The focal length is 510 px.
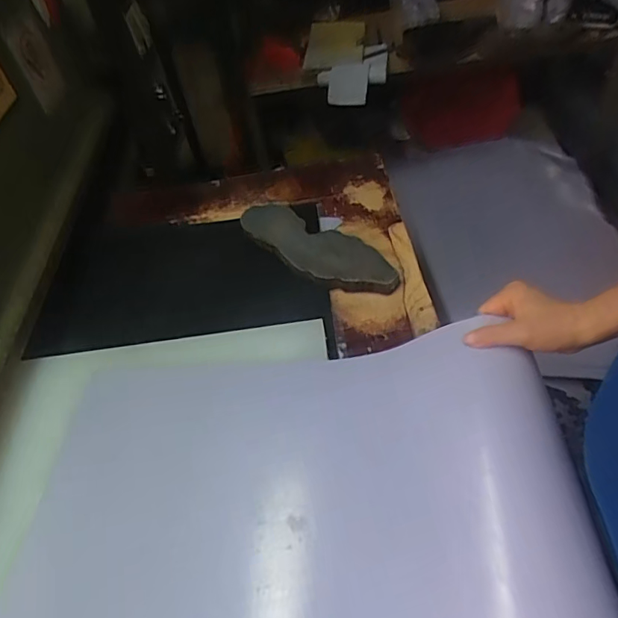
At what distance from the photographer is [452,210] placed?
62.76 inches

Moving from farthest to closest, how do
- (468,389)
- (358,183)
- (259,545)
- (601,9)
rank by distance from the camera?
1. (601,9)
2. (358,183)
3. (468,389)
4. (259,545)

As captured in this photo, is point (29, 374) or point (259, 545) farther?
point (29, 374)

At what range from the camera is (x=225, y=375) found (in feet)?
1.944

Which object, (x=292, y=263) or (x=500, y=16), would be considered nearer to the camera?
(x=292, y=263)

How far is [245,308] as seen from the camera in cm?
74.6

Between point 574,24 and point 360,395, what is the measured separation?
1.528m

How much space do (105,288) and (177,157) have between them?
74.4 cm

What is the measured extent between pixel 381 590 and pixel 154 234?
60.9cm

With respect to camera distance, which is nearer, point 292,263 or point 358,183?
point 292,263

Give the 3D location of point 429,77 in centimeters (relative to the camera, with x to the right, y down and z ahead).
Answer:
(35.9, -69.0, 151.9)

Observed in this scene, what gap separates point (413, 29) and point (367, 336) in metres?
1.333

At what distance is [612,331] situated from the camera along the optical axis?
1.521 feet

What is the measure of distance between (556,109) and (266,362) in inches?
58.82

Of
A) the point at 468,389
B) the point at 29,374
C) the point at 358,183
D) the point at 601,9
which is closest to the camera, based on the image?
the point at 468,389

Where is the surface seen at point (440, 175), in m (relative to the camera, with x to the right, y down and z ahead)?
(0.400, -0.407, 1.550)

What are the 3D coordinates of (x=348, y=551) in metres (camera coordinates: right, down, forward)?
(0.035, 0.214, 0.450)

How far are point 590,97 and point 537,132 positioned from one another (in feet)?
0.616

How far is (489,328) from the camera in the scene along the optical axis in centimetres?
49.1

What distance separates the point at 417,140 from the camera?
1642 millimetres

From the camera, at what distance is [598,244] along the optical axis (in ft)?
5.006

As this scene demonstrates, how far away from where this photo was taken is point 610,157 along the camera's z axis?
1.700 meters

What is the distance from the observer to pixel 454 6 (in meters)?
1.620
